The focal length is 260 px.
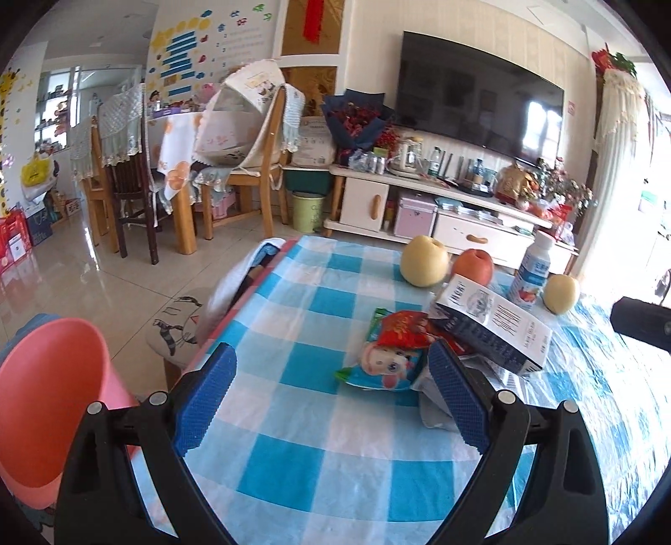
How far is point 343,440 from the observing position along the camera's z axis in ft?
0.588

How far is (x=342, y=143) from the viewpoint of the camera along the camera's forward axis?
4.541ft

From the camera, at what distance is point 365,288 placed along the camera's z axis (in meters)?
0.379

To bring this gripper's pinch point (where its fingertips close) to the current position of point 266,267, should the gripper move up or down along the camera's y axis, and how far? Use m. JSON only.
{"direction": "up", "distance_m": 0.044}

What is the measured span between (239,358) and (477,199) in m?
1.476

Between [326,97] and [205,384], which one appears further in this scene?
[326,97]

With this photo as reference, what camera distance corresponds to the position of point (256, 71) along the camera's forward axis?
96.6cm

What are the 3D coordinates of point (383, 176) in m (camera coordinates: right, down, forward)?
(0.286, -0.535, 1.326)

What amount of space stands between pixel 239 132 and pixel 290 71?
0.680 metres

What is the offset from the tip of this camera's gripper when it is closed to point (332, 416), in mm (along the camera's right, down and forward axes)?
(1, 90, 69)

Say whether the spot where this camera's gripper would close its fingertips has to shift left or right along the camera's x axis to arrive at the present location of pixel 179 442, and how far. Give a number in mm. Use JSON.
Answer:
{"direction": "left", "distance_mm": 44}

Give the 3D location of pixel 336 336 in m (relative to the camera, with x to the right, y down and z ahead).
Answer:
(0.006, 0.072, 0.288)

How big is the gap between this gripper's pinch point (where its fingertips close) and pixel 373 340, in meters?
0.126

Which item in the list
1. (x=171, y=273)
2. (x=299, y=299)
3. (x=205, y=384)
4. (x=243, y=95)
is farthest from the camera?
(x=171, y=273)

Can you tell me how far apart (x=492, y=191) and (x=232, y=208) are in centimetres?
183.1

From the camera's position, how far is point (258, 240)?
59.10 inches

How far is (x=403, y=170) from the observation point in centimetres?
134.2

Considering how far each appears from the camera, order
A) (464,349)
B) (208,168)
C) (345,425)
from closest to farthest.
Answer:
(345,425)
(464,349)
(208,168)

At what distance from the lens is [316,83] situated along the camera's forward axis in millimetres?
1373

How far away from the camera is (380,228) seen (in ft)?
4.866

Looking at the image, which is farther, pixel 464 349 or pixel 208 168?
pixel 208 168

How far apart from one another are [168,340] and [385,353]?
47.6 centimetres

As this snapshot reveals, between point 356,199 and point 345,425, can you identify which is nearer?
point 345,425

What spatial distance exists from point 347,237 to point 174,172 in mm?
1081

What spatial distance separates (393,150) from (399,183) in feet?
0.860

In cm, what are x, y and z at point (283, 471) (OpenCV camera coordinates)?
(-3.6, 15.0, 15.0)

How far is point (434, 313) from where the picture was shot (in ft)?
0.795
